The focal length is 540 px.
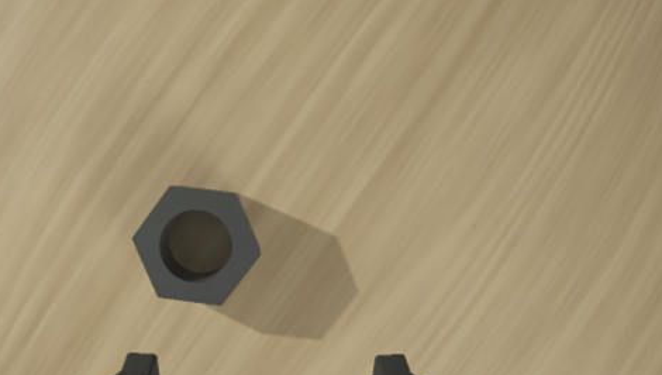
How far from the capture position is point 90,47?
188mm

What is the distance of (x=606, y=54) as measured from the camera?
0.22 m

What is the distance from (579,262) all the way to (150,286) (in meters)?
0.18

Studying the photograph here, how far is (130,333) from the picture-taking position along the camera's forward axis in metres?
0.19

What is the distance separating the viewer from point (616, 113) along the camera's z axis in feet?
0.72

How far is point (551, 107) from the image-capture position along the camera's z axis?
215 millimetres

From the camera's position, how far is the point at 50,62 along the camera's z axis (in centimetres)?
18.6

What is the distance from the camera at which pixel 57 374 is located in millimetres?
187

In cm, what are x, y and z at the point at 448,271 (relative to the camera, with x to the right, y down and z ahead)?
(4.7, 3.3, 20.9)

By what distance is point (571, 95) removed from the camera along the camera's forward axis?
216 millimetres

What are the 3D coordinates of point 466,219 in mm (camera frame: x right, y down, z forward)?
(54, 12, 210)
